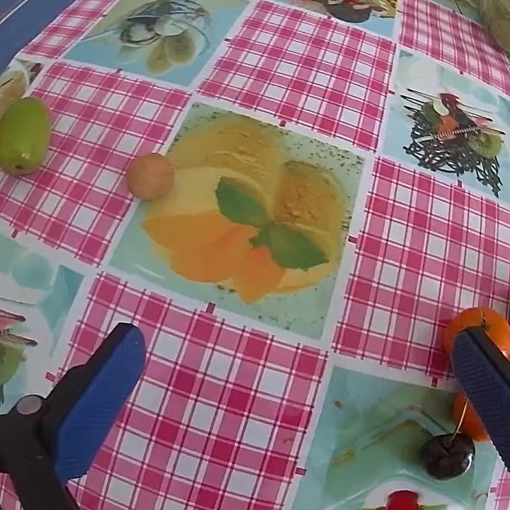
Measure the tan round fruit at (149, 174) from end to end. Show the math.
Physical span ~ 2.5 cm
Edges: (144, 153), (156, 200)
Span in pixels = sqrt((156 - 144)**2 + (200 - 153)**2) = 49 px
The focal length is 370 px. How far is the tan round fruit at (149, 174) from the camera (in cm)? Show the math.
Distance = focal length * physical span / span in pixels = 370 * 2.5 / 49 = 18.9 cm
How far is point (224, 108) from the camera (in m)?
0.23
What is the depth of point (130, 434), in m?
0.14
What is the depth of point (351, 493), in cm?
14.5
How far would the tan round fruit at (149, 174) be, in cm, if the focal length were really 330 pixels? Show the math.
Distance = focal length * physical span / span in pixels = 330 * 2.5 / 49 = 16.8 cm
